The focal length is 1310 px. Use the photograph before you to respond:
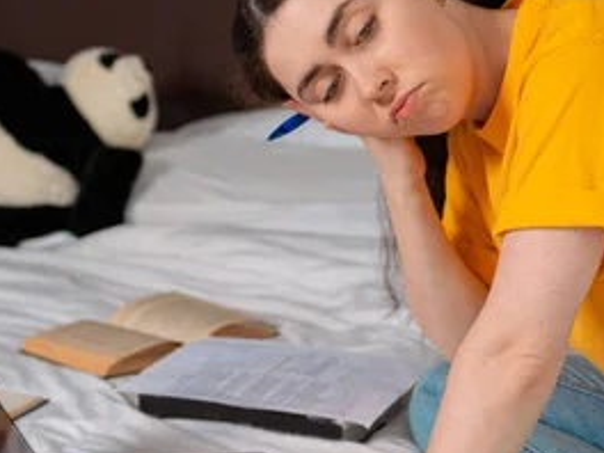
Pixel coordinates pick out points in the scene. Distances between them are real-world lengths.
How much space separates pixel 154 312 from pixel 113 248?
42 cm

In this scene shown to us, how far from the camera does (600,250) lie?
91 cm

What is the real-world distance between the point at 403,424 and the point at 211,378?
0.72 feet

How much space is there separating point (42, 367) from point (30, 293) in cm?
35

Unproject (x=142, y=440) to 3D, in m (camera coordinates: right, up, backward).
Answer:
(-0.16, -0.22, -1.36)

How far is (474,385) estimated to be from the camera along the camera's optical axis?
0.92m

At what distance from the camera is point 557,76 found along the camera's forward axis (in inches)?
36.7

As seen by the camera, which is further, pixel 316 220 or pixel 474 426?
pixel 316 220

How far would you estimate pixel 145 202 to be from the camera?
7.14 ft

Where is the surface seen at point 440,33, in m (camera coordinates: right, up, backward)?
(0.11, 0.15, -1.00)

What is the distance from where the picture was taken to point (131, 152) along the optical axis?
87.6 inches

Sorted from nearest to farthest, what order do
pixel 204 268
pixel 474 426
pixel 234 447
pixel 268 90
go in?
pixel 474 426 → pixel 268 90 → pixel 234 447 → pixel 204 268

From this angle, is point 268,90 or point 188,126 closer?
point 268,90

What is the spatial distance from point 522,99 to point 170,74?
172cm

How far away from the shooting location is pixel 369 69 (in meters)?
0.99

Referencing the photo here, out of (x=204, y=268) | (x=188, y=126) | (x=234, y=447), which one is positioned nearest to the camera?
(x=234, y=447)

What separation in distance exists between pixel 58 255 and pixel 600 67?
4.38 ft

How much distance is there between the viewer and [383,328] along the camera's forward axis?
5.65 ft

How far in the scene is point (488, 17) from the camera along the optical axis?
3.47 ft

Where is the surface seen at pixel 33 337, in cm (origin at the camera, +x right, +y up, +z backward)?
(-33, -14, -164)

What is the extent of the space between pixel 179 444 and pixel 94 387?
0.65 ft

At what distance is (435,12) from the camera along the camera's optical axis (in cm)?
101

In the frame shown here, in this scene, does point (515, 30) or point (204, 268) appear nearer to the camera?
point (515, 30)
